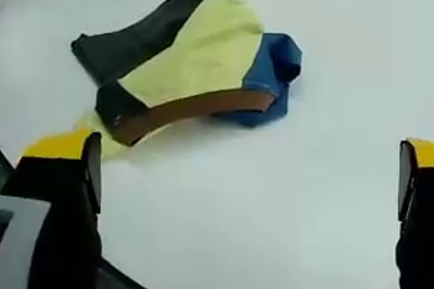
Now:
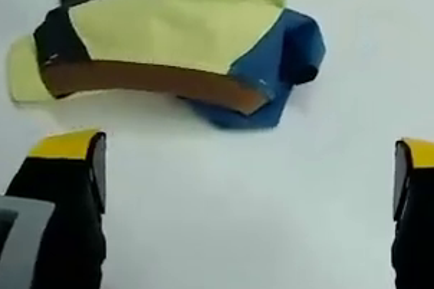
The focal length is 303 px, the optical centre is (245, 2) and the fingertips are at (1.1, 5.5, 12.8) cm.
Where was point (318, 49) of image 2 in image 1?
[296, 53]
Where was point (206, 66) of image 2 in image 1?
[227, 86]
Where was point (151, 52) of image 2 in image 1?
[189, 88]
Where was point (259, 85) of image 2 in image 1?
[265, 88]
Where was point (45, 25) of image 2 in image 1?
[100, 100]
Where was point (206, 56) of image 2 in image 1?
[224, 79]
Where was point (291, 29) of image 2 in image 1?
[272, 45]
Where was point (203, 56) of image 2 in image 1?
[223, 80]
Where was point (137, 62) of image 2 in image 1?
[181, 98]
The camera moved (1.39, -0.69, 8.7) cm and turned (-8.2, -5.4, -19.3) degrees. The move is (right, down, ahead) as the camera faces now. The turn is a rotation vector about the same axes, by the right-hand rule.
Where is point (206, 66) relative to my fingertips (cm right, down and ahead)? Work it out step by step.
Same point in image 1: (227, 86)
Lens distortion: small
Corrected for the turn = (227, 86) rotated by (8.2, 5.4, 19.3) degrees = (236, 36)
Disparity in x = 236 − 206 = 30 px
Pixels from centre = 236 − 245 = -9 px
Depth = (focal length × move right − pixels from centre × move ahead) ÷ disparity = (303 × 1.39 − (-9) × 8.7) ÷ 30 = (421.17 − (-78.3)) ÷ 30 = 499.47 ÷ 30 = 16.6 cm
Right of the camera = (x − centre x) × depth ÷ focal length = (206 − 245) × 16.6 ÷ 303 = -2.1 cm
Down from the camera = (y − centre y) × depth ÷ focal length = (66 − 2) × 16.6 ÷ 303 = 3.5 cm
From the fingertips = (right, down, depth) − fingertips = (-2.1, 3.5, 16.6) − (1.1, 5.5, 12.8) = (-3.2, -2.0, 3.8) cm
Would the fingertips close on that exact spot? no
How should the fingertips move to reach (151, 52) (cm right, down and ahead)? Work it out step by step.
Same point in image 1: (189, 88)
Lens distortion: small
Corrected for the turn = (189, 88) rotated by (8.2, 5.4, 19.3) degrees = (202, 25)
Disparity in x = 202 − 151 = 51 px
Pixels from centre = 202 − 245 = -43 px
Depth = (focal length × move right − pixels from centre × move ahead) ÷ disparity = (303 × 1.39 − (-43) × 8.7) ÷ 51 = (421.17 − (-374.1)) ÷ 51 = 795.27 ÷ 51 = 15.6 cm
Right of the camera ≈ -5.0 cm
Down from the camera ≈ 2.7 cm
From the fingertips = (right, down, depth) − fingertips = (-5.0, 2.7, 15.6) − (1.1, 5.5, 12.8) = (-6.1, -2.8, 2.8) cm
Would the fingertips close on that exact spot? no
